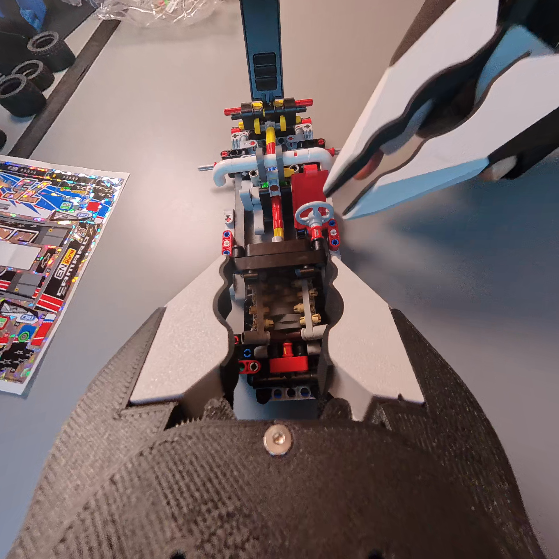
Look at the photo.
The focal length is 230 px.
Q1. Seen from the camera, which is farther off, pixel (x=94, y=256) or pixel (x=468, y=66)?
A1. pixel (x=94, y=256)

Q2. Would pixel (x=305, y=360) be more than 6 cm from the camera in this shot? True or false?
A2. true

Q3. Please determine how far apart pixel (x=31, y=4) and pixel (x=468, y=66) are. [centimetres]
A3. 50.7 cm

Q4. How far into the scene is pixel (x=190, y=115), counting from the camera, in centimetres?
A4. 25.9 cm

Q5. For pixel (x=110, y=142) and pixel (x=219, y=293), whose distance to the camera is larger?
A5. pixel (x=110, y=142)

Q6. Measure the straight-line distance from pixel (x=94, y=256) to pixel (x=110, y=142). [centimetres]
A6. 14.0 cm

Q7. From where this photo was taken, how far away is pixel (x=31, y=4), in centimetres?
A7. 29.5 cm

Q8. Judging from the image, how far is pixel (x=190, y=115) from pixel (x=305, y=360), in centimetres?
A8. 28.2 cm

